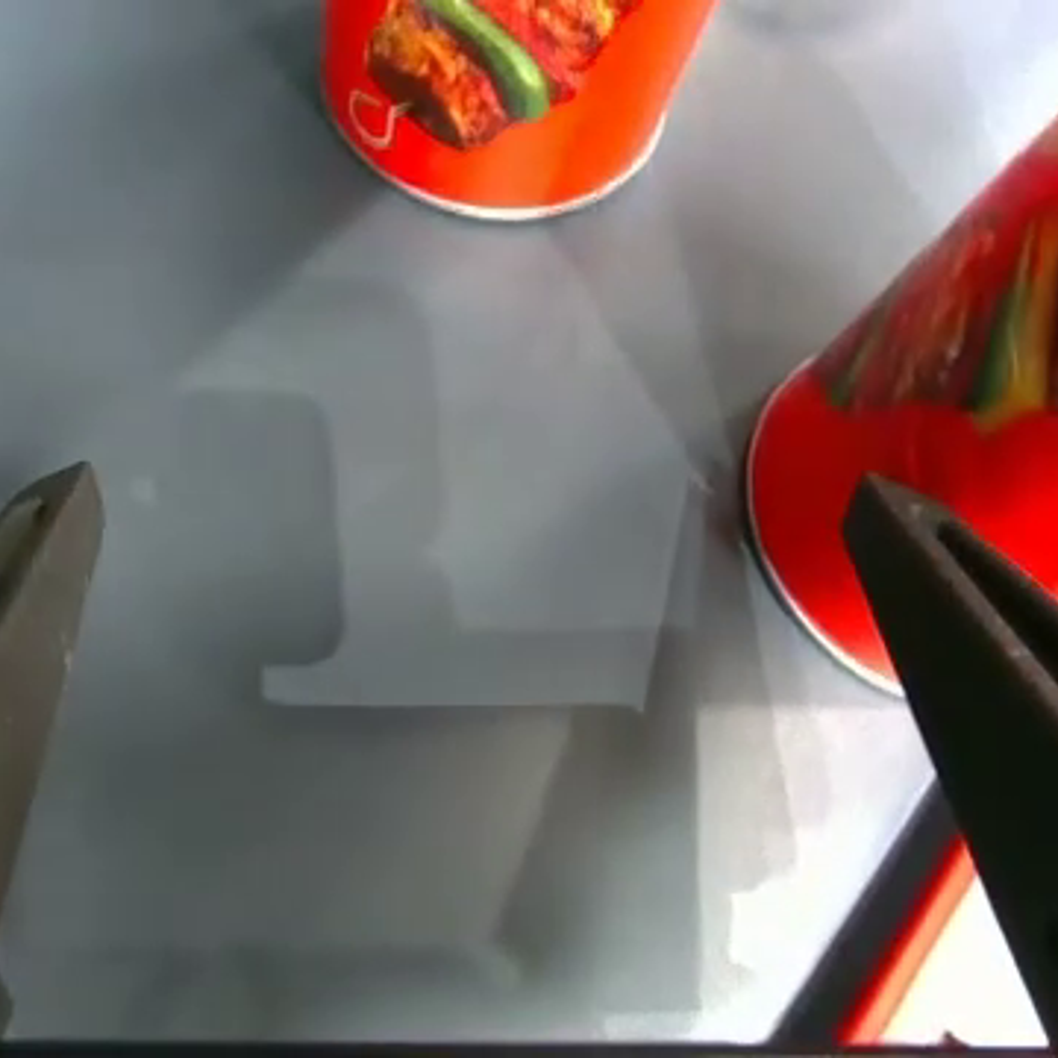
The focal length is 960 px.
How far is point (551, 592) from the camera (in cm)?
15.4
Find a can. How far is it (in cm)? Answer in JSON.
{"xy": [498, 98], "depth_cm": 15.1}
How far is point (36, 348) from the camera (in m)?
0.163
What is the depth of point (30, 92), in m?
0.181
